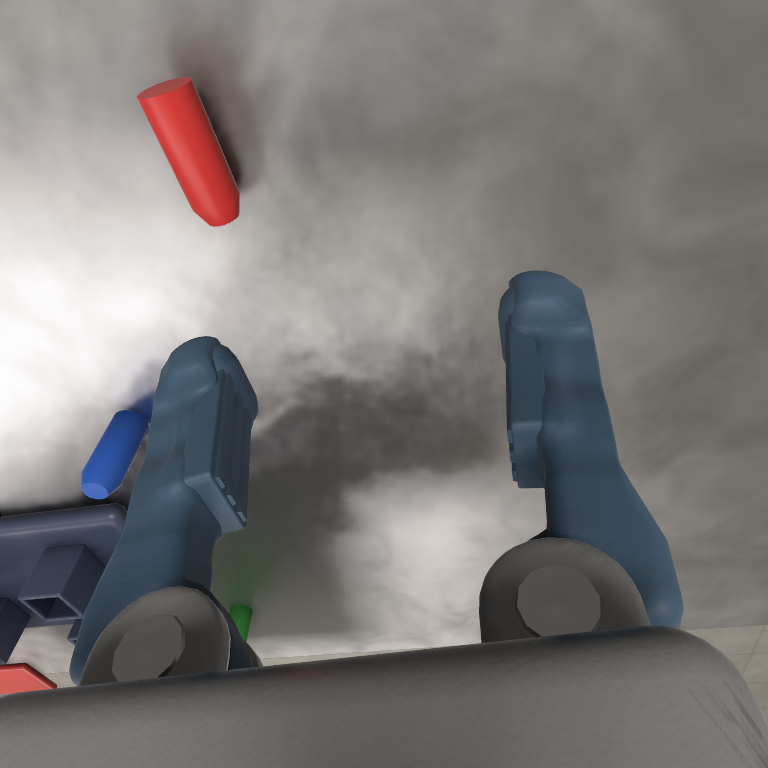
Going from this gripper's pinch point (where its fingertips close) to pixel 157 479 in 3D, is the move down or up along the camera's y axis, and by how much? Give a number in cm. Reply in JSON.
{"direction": "down", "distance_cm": 2.4}

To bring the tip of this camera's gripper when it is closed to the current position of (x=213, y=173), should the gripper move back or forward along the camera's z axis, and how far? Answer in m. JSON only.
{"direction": "forward", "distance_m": 0.064}

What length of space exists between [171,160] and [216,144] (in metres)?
0.016

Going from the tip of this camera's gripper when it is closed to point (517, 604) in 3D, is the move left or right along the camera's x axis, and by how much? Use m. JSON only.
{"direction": "right", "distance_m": 0.018}

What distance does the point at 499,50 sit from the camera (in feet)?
0.583

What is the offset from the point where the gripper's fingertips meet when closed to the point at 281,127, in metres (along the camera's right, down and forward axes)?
(-0.033, -0.082, 0.072)

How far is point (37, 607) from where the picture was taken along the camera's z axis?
1.077 ft

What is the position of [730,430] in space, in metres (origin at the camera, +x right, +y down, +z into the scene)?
(0.176, 0.024, 0.283)

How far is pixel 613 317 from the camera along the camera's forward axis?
0.241 m

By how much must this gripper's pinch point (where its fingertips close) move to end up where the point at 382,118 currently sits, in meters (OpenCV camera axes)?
(0.002, -0.084, 0.069)

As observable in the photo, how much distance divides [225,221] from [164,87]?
0.044 metres

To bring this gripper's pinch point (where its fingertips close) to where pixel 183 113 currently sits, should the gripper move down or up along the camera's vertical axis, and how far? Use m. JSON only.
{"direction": "up", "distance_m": 0.076}

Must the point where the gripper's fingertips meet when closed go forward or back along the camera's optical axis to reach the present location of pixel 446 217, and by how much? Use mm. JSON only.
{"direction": "forward", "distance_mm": 91}

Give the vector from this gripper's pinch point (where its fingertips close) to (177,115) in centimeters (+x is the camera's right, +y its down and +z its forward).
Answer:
(-6.1, -7.5, 5.0)

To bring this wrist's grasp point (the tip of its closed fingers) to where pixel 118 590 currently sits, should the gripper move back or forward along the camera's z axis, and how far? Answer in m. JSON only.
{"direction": "back", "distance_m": 0.043}

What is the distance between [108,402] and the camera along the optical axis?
11.11 inches

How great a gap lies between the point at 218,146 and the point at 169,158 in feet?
0.054

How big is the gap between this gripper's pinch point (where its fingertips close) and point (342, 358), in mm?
138

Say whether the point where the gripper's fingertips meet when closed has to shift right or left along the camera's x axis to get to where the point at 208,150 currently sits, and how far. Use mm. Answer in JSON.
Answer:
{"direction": "left", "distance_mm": 54}

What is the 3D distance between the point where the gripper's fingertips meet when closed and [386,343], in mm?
131
